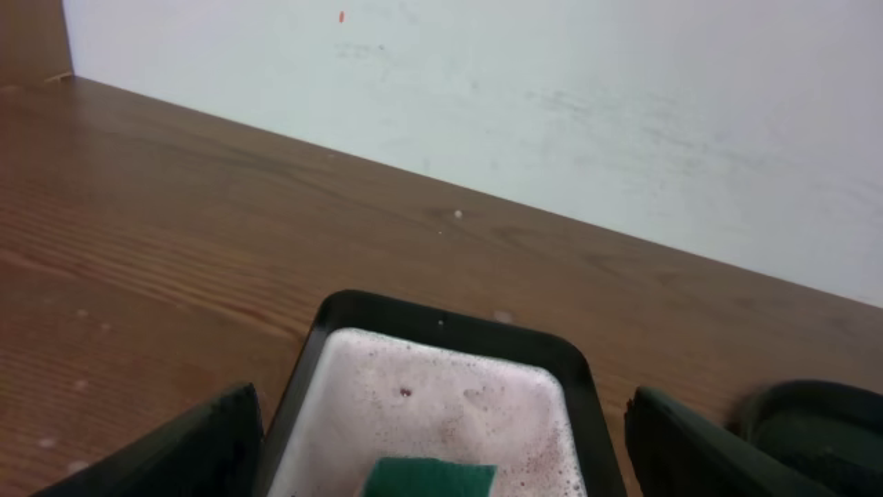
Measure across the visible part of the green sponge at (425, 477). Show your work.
Actual size ≈ 6.3 cm
Edges: (369, 477), (493, 477)
Size in the image = 493 − 369 = 124 px
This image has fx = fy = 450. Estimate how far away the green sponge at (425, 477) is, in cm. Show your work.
Depth = focal length × actual size ÷ size in the image = 450 × 6.3 ÷ 124 = 22.9 cm
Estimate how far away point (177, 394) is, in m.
0.255
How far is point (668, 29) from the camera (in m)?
0.496
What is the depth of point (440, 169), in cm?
60.0
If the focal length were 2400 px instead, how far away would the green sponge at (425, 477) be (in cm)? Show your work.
Depth = focal length × actual size ÷ size in the image = 2400 × 6.3 ÷ 124 = 121.9 cm
